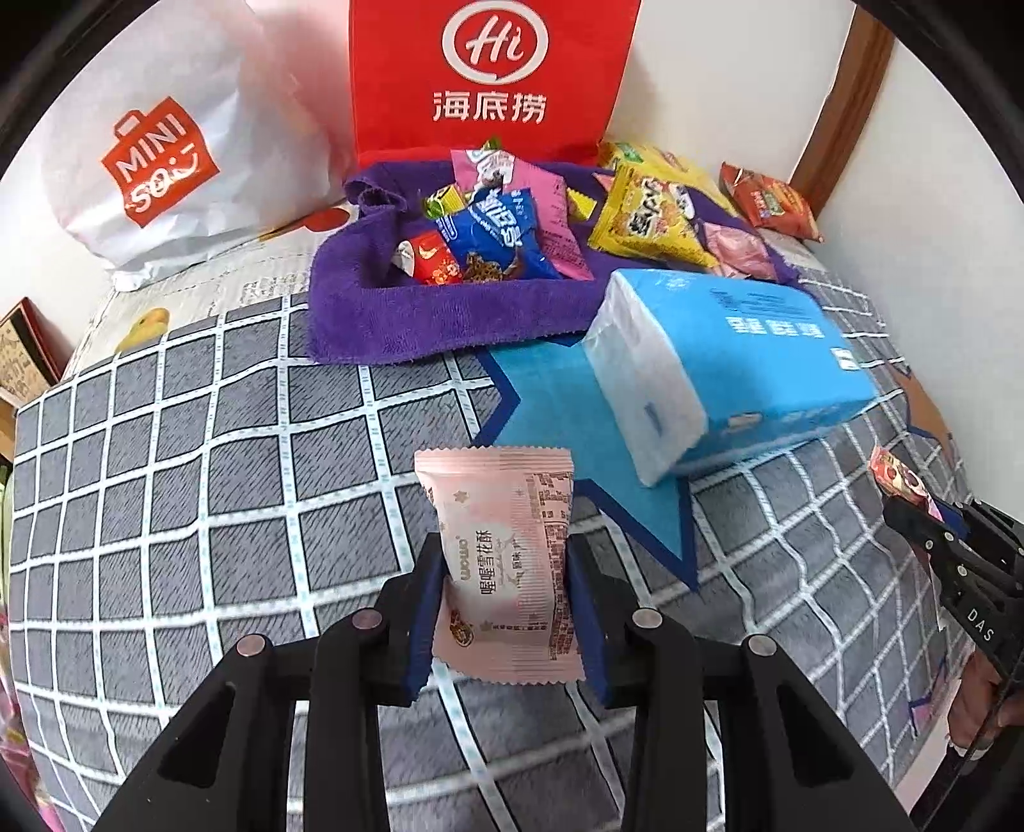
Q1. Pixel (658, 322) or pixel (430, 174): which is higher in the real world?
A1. pixel (658, 322)

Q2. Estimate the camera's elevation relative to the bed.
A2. 0.143 m

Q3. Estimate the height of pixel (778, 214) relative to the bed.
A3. 0.028 m

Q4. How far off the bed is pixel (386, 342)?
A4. 0.020 m

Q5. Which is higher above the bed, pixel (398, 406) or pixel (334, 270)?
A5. pixel (334, 270)

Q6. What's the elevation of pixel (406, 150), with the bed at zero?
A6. 0.044 m

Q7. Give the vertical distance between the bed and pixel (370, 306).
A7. 0.034 m

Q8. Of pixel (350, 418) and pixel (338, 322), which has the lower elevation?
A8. pixel (350, 418)

